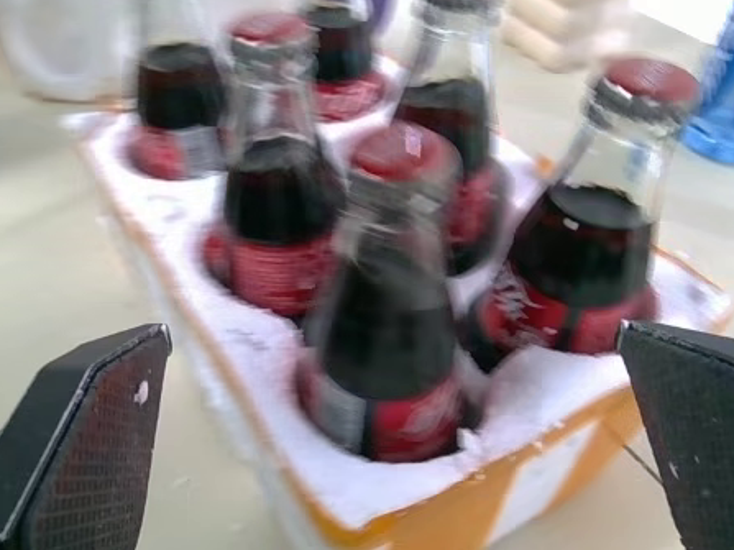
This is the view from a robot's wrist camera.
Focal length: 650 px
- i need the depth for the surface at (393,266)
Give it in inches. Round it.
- 7 in
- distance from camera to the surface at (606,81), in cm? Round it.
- 20 cm
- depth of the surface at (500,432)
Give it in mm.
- 198 mm
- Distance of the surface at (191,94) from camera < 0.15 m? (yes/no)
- no
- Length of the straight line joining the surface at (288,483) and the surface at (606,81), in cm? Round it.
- 15 cm
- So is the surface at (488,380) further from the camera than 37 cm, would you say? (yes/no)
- no
